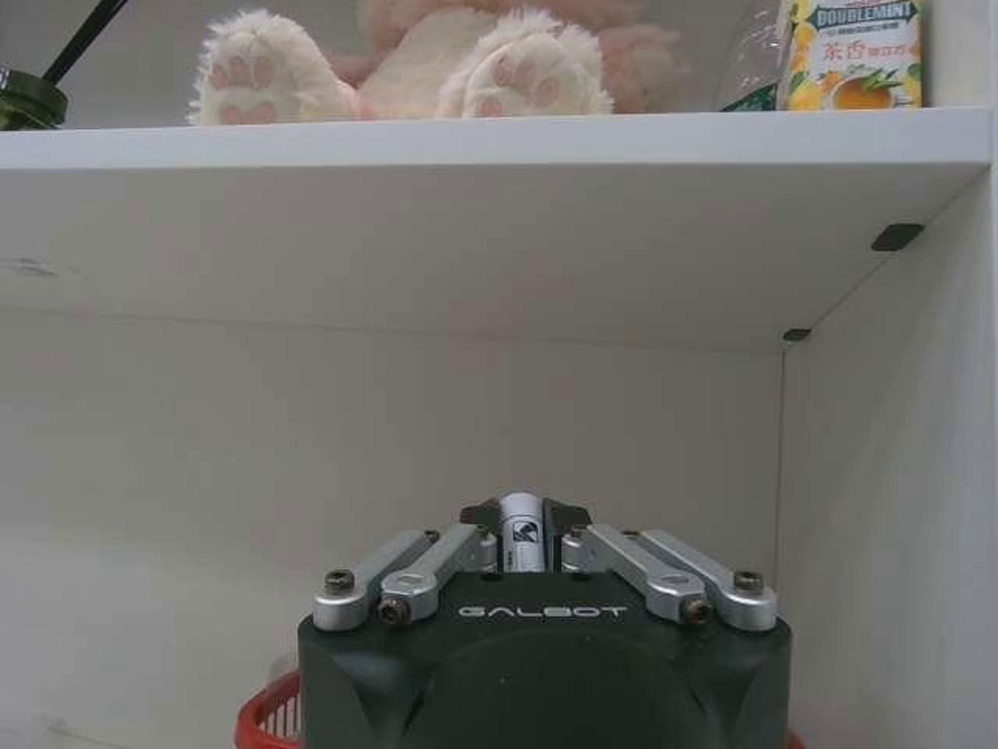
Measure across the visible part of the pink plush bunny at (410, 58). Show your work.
Actual span ≈ 23.5 cm
Edge pixels: (201, 65), (672, 51)
Span in the image = √((672 - 201)² + (65 - 51)²) = 471 px
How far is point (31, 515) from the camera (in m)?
0.500
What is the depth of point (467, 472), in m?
0.429
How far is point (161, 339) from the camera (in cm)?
50.3
